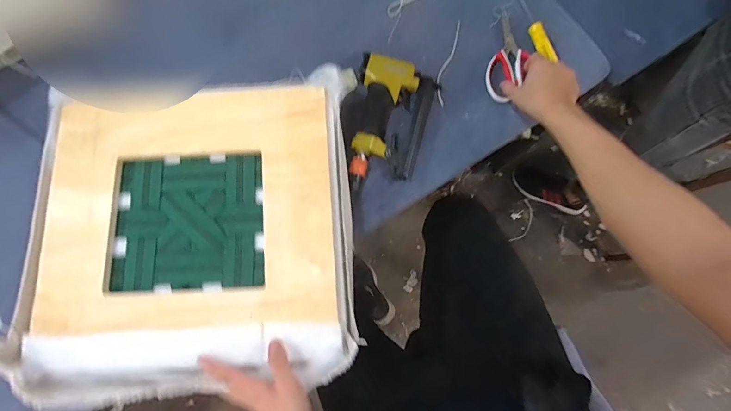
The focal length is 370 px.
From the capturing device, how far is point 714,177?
108.7cm

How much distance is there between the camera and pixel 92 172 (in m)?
0.552

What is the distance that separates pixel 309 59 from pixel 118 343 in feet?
1.849

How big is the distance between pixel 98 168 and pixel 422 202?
1053mm

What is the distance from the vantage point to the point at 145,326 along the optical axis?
51.0 centimetres

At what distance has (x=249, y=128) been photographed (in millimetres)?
565

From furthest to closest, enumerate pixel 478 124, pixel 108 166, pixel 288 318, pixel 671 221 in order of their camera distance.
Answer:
1. pixel 478 124
2. pixel 108 166
3. pixel 288 318
4. pixel 671 221

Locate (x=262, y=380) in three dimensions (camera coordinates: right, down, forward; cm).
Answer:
(-13.1, 22.3, 46.5)

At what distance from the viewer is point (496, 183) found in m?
1.422

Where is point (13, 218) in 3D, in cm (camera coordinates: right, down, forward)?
(-65.5, 2.4, 68.1)

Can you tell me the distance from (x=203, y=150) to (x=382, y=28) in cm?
39.8

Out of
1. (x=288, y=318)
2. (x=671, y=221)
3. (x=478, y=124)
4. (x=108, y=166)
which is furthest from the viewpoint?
(x=478, y=124)

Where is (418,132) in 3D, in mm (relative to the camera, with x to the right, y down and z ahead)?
(93, -128, 637)

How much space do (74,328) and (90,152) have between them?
0.257 metres

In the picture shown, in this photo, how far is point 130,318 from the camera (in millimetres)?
516

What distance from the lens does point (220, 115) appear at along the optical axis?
57.2 centimetres

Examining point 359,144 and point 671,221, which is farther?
point 359,144

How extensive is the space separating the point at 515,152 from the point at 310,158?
1.077 metres

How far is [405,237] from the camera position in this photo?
138.4 centimetres

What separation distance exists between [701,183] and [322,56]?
1.206 m

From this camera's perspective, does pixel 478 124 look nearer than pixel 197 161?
No

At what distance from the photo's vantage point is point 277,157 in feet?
1.802

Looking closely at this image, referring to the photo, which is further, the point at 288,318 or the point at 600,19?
the point at 600,19
